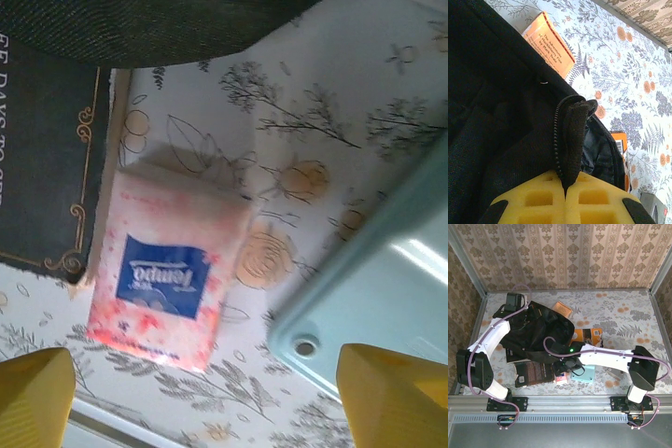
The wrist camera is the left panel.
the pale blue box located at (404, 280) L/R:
Right.
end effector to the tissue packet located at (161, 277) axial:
2 inches.
